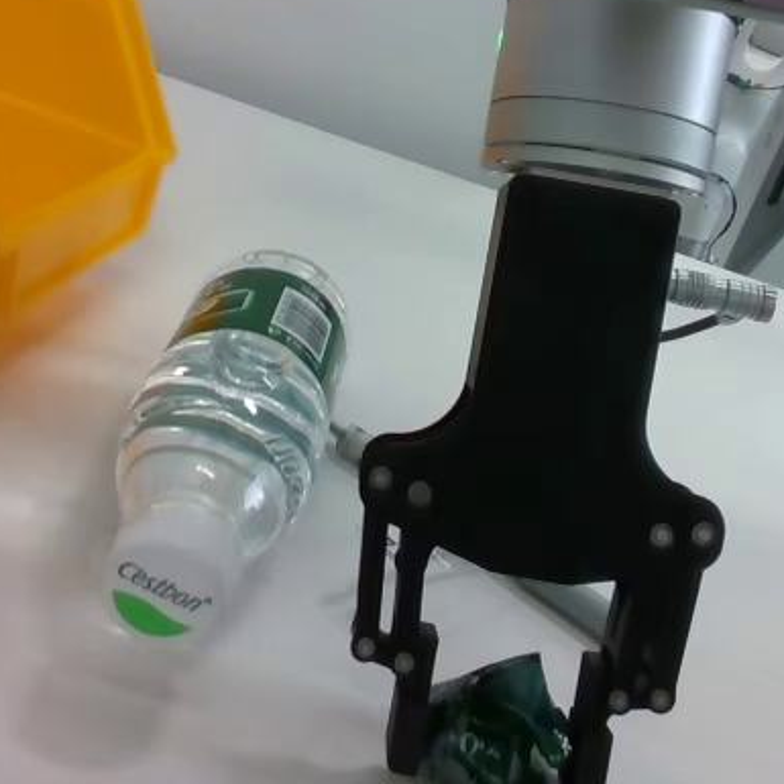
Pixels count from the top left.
The true width of the bottle at (225, 428) is 56 mm.
Between the plastic scrap at (504, 730) and the bottle at (225, 428), the distance is 110 mm.
